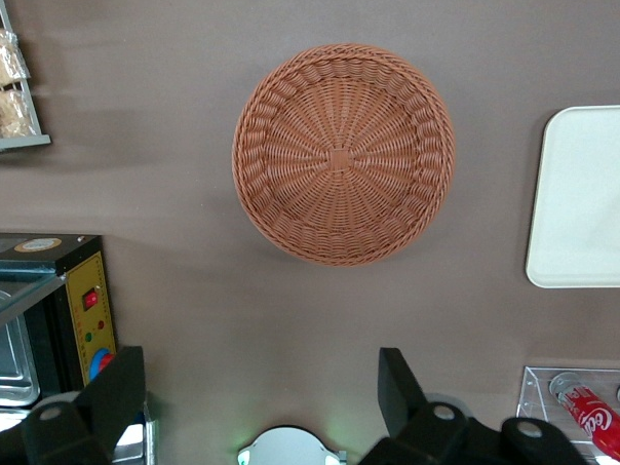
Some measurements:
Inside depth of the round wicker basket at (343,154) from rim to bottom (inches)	1.8
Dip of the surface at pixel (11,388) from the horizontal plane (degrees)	7
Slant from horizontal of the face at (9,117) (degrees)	15
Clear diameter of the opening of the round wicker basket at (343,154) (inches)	10.8
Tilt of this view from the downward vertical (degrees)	18
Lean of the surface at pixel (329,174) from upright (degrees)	87
